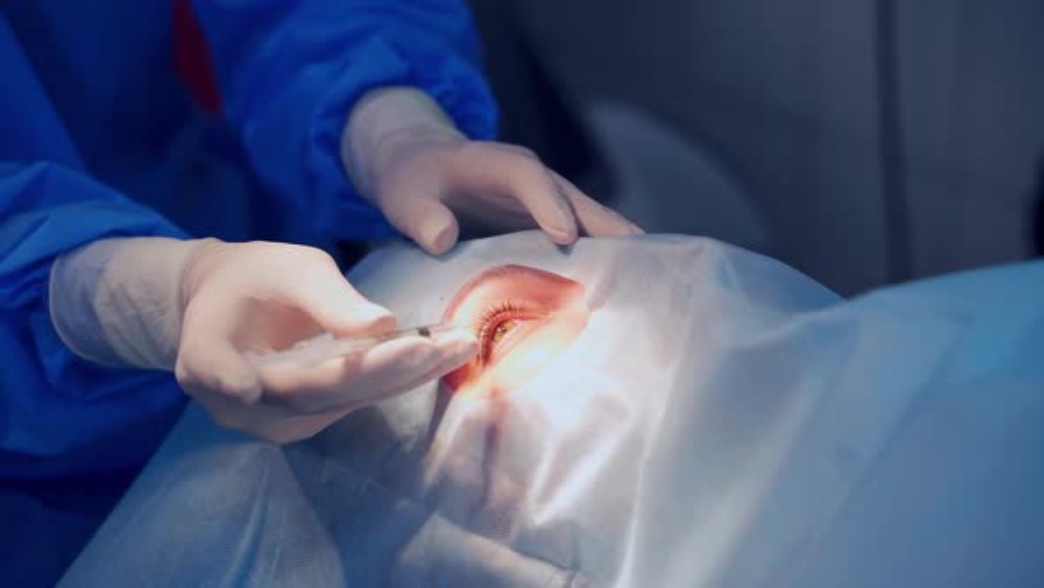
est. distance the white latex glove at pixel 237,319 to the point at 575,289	16.4 cm.
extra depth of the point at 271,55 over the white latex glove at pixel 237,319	22.8 cm.
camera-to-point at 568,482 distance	63.6 cm.
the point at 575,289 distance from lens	69.3 cm.
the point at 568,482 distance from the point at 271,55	40.3 cm.
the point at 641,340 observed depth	65.4 cm.
